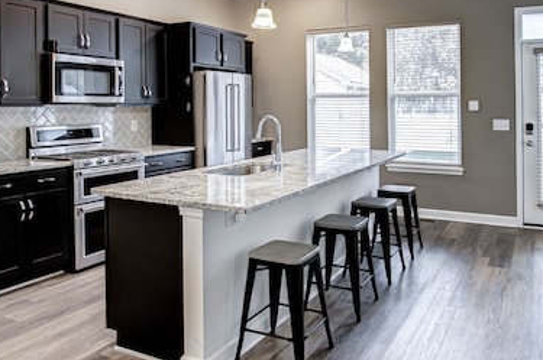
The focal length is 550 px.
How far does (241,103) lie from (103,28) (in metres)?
1.83

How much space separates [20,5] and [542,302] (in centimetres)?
452

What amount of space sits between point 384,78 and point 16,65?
4101mm

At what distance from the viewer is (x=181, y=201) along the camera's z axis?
8.71 ft

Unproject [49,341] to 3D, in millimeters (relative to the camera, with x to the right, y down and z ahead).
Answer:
(-1289, 950, 3264)

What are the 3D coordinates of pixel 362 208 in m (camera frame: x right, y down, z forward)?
(0.73, 0.23, 4.37)

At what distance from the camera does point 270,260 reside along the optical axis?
282cm

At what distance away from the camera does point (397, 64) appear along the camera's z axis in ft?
22.1

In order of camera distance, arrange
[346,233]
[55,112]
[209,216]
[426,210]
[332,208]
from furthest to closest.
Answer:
[426,210], [55,112], [332,208], [346,233], [209,216]

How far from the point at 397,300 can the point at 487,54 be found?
11.8 feet

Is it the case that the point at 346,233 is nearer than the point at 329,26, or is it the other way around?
the point at 346,233

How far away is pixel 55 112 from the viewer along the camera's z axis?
17.1ft

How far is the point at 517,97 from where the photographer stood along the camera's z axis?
19.6 feet

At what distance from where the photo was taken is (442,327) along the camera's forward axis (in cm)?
332

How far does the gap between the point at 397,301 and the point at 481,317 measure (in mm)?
582

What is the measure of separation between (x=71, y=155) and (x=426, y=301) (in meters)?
3.31

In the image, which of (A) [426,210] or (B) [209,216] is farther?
(A) [426,210]

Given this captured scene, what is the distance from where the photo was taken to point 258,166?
13.9ft

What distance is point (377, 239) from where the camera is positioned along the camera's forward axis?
565 centimetres

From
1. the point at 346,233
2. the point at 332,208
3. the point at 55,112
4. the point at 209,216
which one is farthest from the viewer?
the point at 55,112

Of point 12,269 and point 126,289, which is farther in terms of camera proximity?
point 12,269

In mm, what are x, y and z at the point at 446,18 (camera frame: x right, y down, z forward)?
(2024, -1864, 6342)

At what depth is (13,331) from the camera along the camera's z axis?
345 cm
